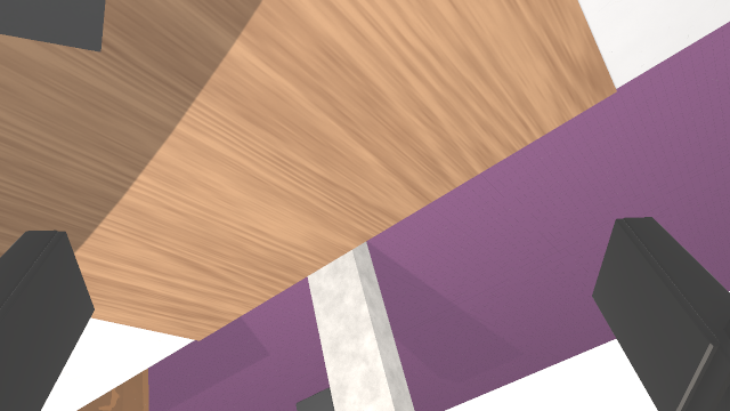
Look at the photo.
### How far to the left or right of where the gripper is pointing is the surface at column 286, row 79 (cm)?
left 2.7 centimeters

### so is the surface at column 315, row 199 left of the tool tip or what
yes

### Is the surface at column 500, row 118 left or right of the robot hand?
right

